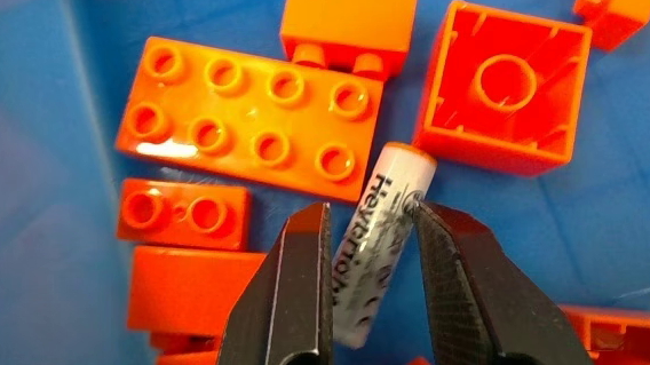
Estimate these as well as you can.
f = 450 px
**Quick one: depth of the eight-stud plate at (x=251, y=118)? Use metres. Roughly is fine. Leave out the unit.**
0.11

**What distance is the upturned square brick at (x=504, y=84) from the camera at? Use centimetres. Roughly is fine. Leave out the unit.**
11

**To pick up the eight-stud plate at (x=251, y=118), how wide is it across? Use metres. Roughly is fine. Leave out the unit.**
0.03

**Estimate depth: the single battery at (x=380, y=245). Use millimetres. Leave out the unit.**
104

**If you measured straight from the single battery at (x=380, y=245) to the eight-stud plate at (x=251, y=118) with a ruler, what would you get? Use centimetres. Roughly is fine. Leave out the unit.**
4

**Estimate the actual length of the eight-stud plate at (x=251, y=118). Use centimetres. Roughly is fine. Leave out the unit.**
6

